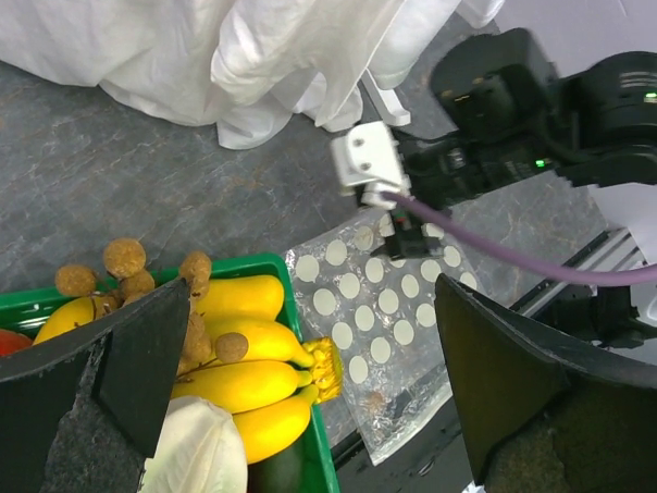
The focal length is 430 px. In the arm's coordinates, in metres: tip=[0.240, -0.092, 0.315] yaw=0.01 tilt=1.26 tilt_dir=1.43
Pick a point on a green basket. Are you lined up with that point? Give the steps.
Green basket: pixel (20, 312)
Going straight down, the gripper lands at: (211, 339)
Error right in the image ≈ -0.136 m
Error up in the image ≈ 0.021 m
Image right, in the arm's axes = (cos(yaw), sin(yaw)) = (cos(0.01), sin(0.01)) = (1.000, 0.010)
Image up, in the arm's axes = (-sin(yaw), cos(yaw)) = (-0.010, 1.000)
Move = error right × image right + error up × image up = -0.136 × (1.000, 0.010) + 0.021 × (-0.010, 1.000) = (-0.136, 0.020) m
Target = tip + move = (0.240, -0.092) + (-0.136, 0.020) = (0.104, -0.072) m
Distance to move = √((-0.136)² + 0.020²) = 0.137 m
Lined up (within 0.02 m)? 0.137 ≥ 0.02, so no
